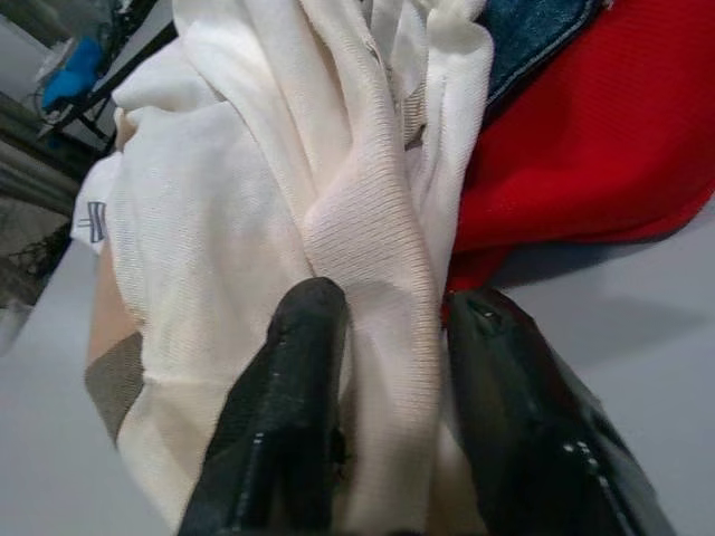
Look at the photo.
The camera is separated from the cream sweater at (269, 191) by 129 mm.
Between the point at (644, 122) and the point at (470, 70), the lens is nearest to the point at (644, 122).
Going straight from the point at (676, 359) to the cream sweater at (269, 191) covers 105 mm.
